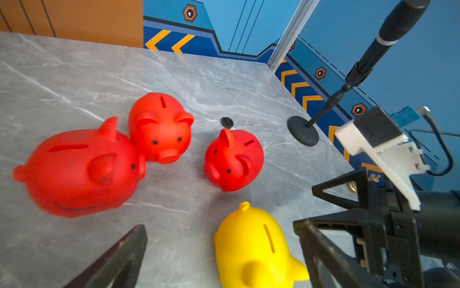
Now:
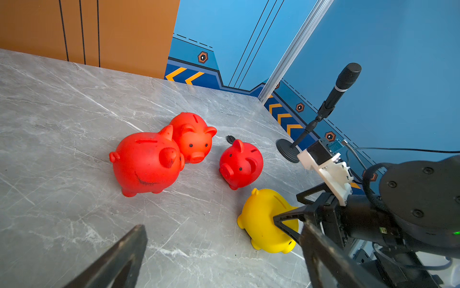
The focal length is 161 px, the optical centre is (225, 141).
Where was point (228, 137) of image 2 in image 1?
[223, 120]
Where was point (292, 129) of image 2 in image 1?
[309, 102]
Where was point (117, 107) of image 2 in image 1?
[71, 90]
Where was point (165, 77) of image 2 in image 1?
[145, 45]
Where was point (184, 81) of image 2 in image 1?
[170, 49]
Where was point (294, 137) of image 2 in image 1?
[312, 113]
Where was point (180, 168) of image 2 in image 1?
[139, 176]
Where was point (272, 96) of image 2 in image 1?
[285, 60]
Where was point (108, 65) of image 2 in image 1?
[66, 34]
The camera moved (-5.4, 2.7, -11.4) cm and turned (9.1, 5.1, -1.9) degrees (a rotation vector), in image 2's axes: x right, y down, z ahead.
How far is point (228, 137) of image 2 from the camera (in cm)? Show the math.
Match in image 1: (223, 120)
Lens distortion: small
Without the rotation = (223, 120) rotated by (-9.1, -5.1, 1.9) degrees = (209, 145)
Shift in x = 209 − 228 = -19 px
Pixels from centre = 209 − 225 = -16 px
Depth = (focal length × move right − pixels from centre × move ahead) ÷ shift = (161 × (-5.4) − (-16) × (-11.4)) ÷ (-19) = (-869.4 − 182.4) ÷ (-19) = -1051.8 ÷ (-19) = 55.4 cm
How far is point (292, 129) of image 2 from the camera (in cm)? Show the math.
Match in image 1: (309, 102)
Lens distortion: small
Without the rotation = (309, 102) rotated by (-9.1, -5.1, 1.9) degrees = (291, 132)
Shift in y = 132 − 129 = 3 px, too small to triangulate
Estimated depth ≈ 87.1 cm
